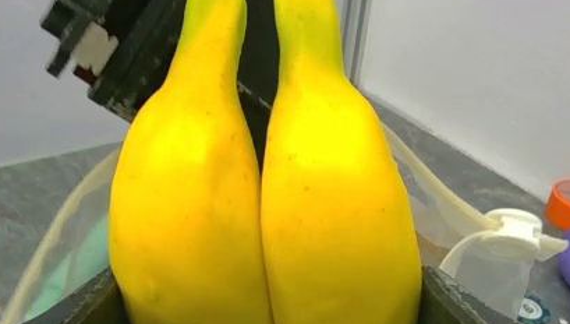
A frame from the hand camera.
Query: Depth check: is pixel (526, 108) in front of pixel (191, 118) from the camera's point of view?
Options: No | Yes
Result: No
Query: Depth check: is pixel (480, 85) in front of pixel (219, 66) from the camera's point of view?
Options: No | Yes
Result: No
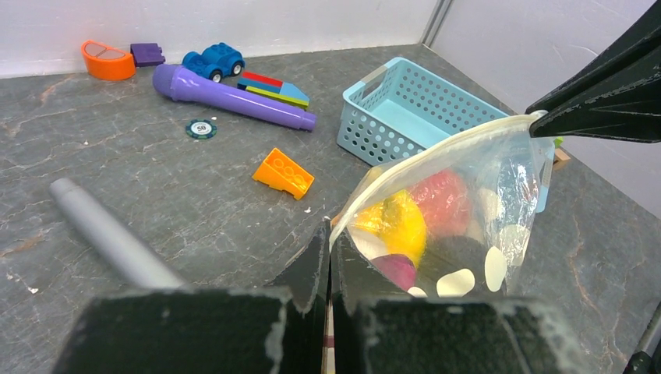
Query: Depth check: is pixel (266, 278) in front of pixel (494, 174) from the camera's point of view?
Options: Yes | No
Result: No
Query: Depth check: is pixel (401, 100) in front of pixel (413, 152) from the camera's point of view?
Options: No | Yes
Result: No
